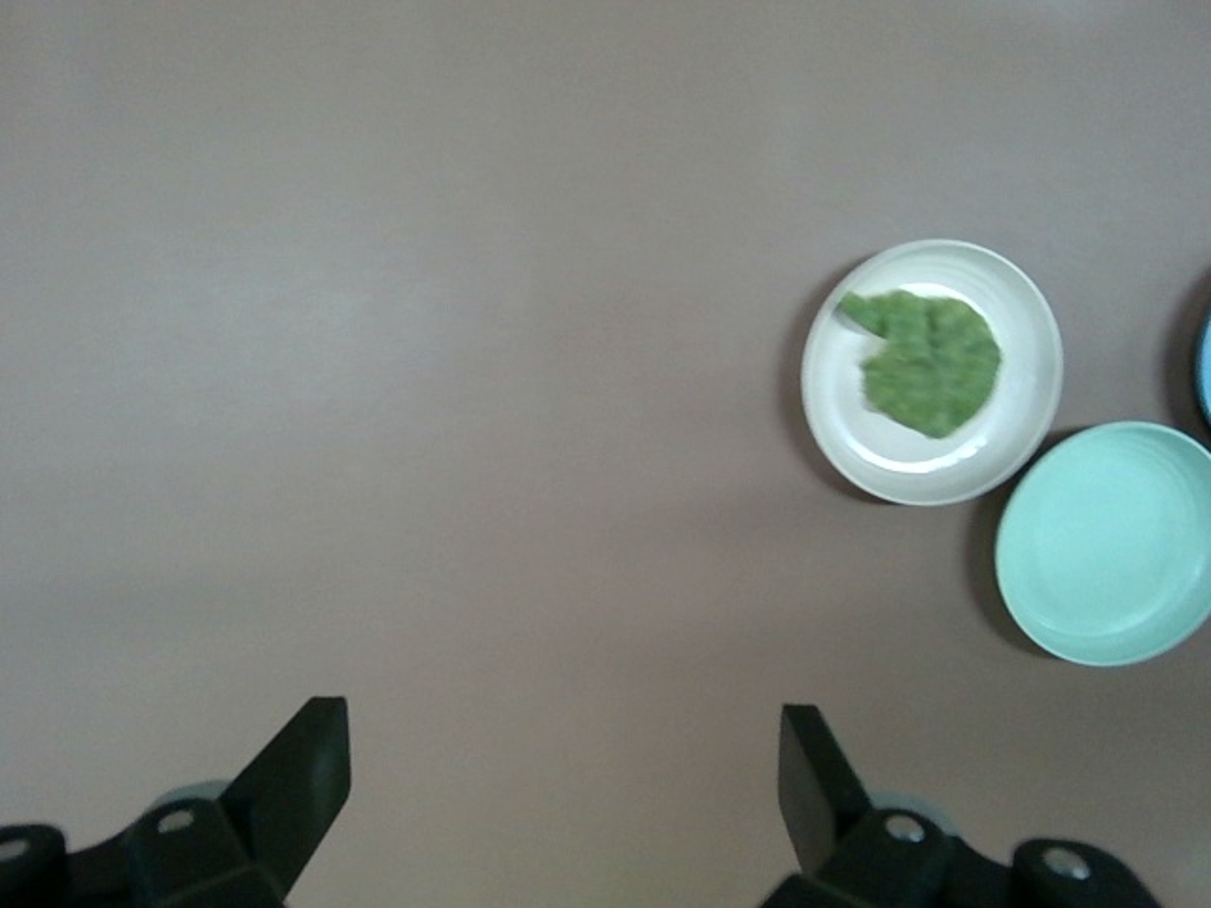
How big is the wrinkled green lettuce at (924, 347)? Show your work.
Physical size ≈ 11.5 cm
Opposite edges: (909, 292), (949, 434)
Size in pixels = √((949 - 909)² + (434 - 292)²) = 148 px
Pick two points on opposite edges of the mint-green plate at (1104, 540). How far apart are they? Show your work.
Physical size ≈ 19.8 cm
Opposite edges: (1103, 426), (1103, 664)
Size in pixels = 664 - 426 = 238 px
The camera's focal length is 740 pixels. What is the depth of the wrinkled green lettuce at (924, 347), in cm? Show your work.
Depth = focal length · physical size / size in pixels = 740 · 11.5 / 148 = 57.5 cm
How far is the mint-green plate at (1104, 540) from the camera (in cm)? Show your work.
Depth = focal length · physical size / size in pixels = 740 · 19.8 / 238 = 61.6 cm
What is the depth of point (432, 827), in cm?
60.9
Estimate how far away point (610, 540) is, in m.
0.580
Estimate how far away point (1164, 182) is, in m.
0.560
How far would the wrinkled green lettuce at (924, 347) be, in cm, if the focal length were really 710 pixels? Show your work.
Depth = focal length · physical size / size in pixels = 710 · 11.5 / 148 = 55.2 cm
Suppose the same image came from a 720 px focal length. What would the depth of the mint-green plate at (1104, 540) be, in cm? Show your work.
Depth = focal length · physical size / size in pixels = 720 · 19.8 / 238 = 59.9 cm
